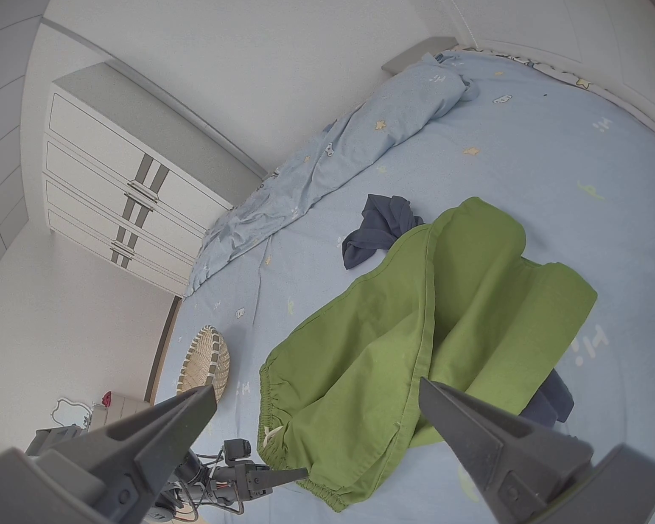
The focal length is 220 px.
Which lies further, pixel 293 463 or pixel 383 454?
pixel 293 463

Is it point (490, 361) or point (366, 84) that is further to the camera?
point (366, 84)

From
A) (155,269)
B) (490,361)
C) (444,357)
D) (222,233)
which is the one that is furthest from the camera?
(155,269)

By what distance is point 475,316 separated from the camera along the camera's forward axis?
0.193 m

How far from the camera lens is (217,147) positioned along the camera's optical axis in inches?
56.18

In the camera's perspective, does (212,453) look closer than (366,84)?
Yes

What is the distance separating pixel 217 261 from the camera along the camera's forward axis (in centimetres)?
94.7

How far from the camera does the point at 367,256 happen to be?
1.385 ft

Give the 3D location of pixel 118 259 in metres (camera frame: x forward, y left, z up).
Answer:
(1.591, 2.017, 0.069)

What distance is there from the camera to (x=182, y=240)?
151.7cm

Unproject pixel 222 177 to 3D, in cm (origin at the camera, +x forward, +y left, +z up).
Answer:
(134.3, 70.1, 57.8)

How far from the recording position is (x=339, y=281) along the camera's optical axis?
446 millimetres

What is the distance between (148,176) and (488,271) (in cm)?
164.2

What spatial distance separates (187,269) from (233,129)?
1.270 meters

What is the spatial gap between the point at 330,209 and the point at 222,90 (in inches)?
53.40

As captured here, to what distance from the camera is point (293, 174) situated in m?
0.771

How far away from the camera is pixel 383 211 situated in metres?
0.398

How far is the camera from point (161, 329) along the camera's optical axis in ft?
8.518

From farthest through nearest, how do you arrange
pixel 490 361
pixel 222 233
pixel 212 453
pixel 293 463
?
pixel 222 233
pixel 212 453
pixel 293 463
pixel 490 361

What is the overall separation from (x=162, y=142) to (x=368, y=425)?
5.275 ft

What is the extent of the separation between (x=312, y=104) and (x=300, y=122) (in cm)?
15.7

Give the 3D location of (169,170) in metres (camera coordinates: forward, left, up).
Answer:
(1.078, 0.928, 0.565)

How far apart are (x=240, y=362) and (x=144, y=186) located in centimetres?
136.9
